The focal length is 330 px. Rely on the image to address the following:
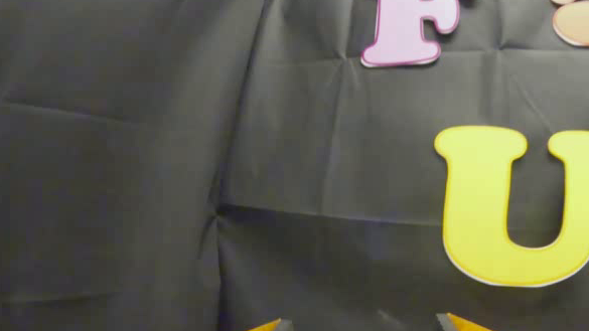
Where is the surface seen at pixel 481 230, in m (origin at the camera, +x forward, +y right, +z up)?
(0.458, 0.306, -0.124)

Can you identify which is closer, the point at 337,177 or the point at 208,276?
the point at 337,177

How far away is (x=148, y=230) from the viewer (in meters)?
0.627

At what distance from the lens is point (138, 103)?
1.970ft

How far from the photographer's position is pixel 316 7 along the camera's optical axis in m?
0.728

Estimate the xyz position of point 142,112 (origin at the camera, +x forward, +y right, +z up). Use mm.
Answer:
(610, -320, 124)

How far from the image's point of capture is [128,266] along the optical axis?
580mm

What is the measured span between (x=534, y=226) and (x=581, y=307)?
201mm

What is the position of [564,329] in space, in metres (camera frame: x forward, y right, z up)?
(0.343, 0.454, -0.334)

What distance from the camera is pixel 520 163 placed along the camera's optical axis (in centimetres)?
44.7

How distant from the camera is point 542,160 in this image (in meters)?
0.423

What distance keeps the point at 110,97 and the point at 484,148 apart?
707 mm

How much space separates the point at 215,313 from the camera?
2.450 ft

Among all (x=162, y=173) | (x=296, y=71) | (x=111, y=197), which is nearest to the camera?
(x=111, y=197)

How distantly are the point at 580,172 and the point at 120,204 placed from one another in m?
0.841

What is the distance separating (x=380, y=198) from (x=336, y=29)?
1.480 feet

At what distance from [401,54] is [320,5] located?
0.937 ft

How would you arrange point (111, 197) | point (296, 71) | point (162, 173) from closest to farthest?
point (111, 197) → point (162, 173) → point (296, 71)

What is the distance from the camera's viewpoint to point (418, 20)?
1.914ft

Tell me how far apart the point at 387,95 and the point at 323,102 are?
0.139m

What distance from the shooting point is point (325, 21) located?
0.708m

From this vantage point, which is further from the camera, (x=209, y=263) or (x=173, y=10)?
(x=209, y=263)

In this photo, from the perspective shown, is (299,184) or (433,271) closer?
(433,271)
